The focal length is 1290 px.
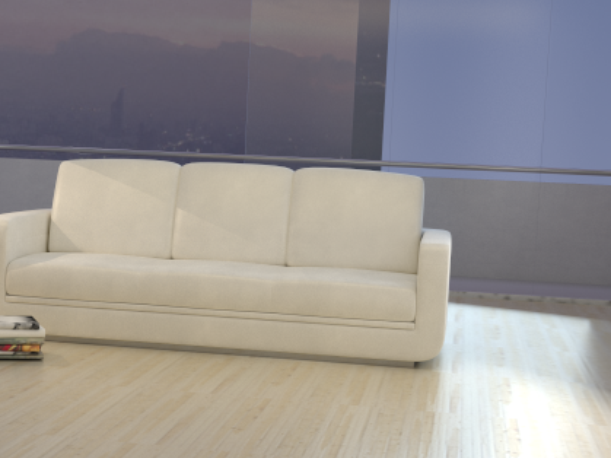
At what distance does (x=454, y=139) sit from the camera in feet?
28.9

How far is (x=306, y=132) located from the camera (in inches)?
352

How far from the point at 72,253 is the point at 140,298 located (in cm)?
66

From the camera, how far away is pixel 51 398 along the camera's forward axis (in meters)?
4.63

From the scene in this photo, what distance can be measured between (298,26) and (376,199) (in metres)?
2.86

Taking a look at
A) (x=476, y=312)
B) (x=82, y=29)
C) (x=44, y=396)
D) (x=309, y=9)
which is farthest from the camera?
(x=82, y=29)

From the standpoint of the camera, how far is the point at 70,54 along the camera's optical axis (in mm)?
13886

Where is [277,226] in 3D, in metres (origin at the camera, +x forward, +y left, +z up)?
(6.37, 0.14, 0.01)

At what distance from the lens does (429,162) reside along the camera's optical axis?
8.84 meters

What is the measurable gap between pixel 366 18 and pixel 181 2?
6.12 metres

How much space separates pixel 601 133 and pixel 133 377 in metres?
4.56

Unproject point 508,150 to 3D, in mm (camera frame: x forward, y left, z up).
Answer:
(8774, -1340, 516)

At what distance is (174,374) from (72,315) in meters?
0.85

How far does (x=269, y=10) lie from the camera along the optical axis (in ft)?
29.2

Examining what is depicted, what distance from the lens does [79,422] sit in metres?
4.28

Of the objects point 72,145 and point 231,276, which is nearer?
point 231,276

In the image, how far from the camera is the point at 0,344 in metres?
5.37

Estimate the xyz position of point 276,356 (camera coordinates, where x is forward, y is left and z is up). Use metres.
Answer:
(5.84, 0.13, -0.58)

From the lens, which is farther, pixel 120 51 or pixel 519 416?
pixel 120 51

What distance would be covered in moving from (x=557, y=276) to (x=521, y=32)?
1.63m

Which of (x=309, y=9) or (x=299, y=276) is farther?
(x=309, y=9)

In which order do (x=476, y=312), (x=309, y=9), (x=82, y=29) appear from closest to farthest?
(x=476, y=312), (x=309, y=9), (x=82, y=29)

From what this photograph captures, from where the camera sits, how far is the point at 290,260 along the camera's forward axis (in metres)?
6.35
